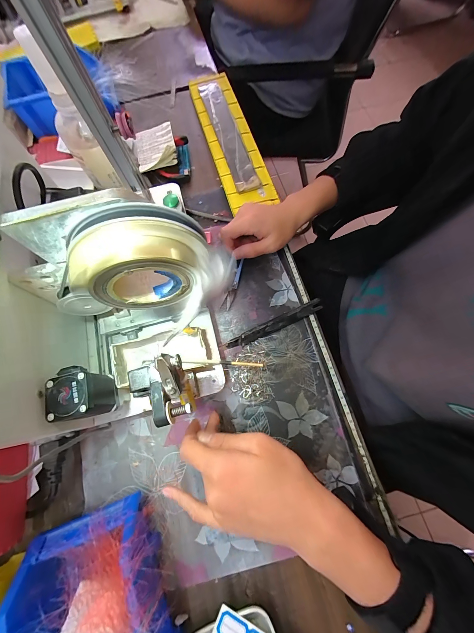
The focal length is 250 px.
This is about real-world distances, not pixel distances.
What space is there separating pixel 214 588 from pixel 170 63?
88.4 centimetres

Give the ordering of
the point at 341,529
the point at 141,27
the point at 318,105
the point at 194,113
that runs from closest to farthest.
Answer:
the point at 341,529 → the point at 194,113 → the point at 141,27 → the point at 318,105

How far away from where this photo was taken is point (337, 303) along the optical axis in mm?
488

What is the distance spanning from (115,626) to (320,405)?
0.939 ft

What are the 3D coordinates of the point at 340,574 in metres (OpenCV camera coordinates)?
(0.078, 0.196, 0.192)

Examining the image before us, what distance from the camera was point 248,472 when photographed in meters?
0.203

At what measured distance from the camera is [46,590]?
24.4 centimetres

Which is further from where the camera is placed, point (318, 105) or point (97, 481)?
point (318, 105)

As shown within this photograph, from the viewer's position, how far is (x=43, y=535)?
0.902ft

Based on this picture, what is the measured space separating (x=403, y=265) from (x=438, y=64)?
6.834 feet

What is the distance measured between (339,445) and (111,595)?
27.6cm

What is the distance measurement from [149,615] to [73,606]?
0.257 feet

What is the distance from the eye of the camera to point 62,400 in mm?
241

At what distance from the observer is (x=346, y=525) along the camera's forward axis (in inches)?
7.73

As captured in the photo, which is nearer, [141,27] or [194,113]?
[194,113]

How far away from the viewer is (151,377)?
22.8 centimetres

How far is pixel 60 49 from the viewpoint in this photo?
0.223m

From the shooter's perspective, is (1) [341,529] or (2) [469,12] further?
(2) [469,12]

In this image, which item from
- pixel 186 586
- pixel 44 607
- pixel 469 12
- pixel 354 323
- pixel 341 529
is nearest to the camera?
pixel 341 529

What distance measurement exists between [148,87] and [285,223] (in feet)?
1.381

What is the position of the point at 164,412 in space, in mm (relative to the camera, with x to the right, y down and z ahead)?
(-61, 81, 215)

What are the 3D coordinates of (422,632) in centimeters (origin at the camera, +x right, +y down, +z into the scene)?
(13.0, 22.0, 17.7)

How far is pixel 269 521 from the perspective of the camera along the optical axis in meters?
0.199
